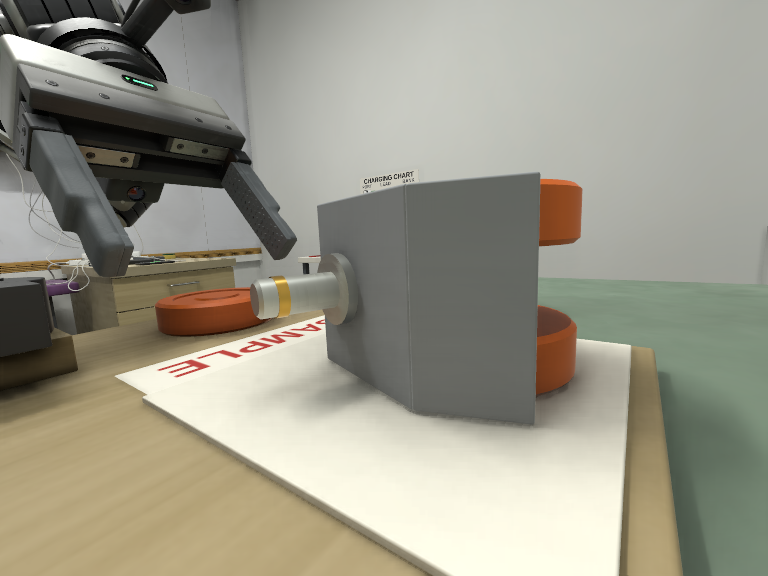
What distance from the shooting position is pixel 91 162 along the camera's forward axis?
0.642 ft

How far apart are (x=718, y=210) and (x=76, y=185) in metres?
1.747

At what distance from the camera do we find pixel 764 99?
3.776 feet

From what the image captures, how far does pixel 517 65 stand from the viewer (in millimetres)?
1563

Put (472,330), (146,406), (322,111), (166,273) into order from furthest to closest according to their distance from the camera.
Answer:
(322,111) → (166,273) → (146,406) → (472,330)

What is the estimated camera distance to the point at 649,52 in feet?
4.263

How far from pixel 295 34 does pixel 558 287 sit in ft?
8.858

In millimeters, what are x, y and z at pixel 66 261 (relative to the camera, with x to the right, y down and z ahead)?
(-1716, -143, 1884)

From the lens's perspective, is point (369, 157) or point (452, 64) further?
point (369, 157)

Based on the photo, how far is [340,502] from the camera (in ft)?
0.189

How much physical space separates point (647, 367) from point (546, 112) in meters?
1.736

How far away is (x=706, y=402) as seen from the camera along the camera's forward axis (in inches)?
4.16

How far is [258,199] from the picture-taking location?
23.1 cm

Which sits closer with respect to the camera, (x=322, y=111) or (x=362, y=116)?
(x=362, y=116)

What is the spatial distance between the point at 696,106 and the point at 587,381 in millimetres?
1703

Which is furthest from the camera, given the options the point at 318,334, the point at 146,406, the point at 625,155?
the point at 625,155

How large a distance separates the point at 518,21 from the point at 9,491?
6.618 feet

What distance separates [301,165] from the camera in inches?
96.38

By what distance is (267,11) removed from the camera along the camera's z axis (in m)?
2.423

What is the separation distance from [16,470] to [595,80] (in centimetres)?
184.6

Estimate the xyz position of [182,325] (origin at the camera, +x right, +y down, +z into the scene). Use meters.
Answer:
(-0.098, 0.018, 0.170)

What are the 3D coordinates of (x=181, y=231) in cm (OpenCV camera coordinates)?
(-136.9, -38.2, 235.6)

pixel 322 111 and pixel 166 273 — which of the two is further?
pixel 322 111
